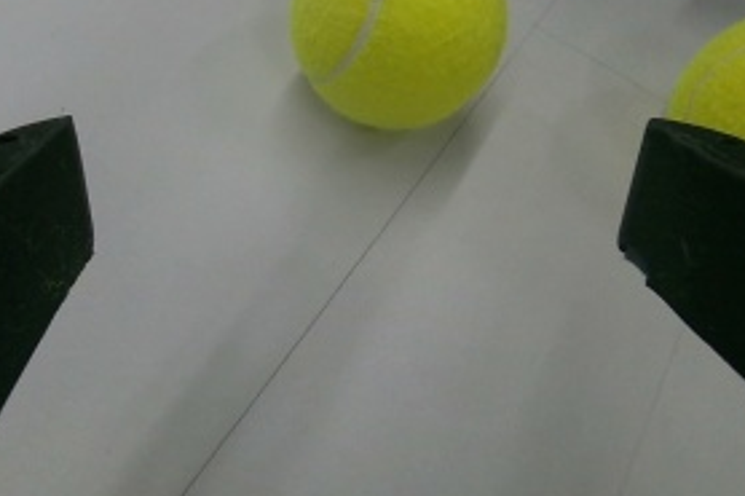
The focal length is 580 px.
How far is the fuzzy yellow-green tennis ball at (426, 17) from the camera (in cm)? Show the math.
Real size ≈ 6.1 cm
Endpoints: (293, 17), (507, 17)
Size in the image = 507 − 293 = 214 px
Distance from the camera = focal length × real size / size in the image = 580 × 6.1 / 214 = 16.5 cm
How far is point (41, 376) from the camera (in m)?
0.150
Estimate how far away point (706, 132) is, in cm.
8.4
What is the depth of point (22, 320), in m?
0.076
